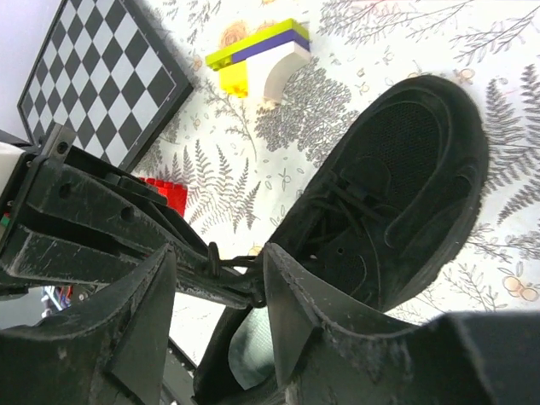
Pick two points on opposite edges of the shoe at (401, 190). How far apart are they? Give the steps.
Real size ≈ 10.5 cm
Opposite edges: (337, 145), (467, 238)
Size in the image = √((467 − 337)² + (238 − 145)²) = 160 px
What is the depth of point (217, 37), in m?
0.395
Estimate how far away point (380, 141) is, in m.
0.225
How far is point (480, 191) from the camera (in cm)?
23.6
